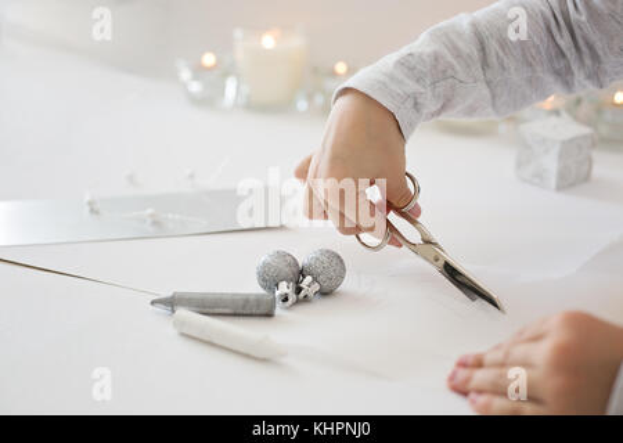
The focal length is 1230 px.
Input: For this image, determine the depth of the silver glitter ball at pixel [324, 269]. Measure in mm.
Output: Approx. 769 mm.
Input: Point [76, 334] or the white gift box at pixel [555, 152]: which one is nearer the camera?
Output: Point [76, 334].
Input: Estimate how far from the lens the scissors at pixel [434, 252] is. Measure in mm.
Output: Approx. 782 mm.
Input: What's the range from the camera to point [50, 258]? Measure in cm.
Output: Approx. 82.7 cm.
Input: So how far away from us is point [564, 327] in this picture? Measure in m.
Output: Approx. 0.665 m.
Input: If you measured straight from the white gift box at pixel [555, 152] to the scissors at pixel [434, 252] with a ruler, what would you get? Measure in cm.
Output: Approx. 21.3 cm.
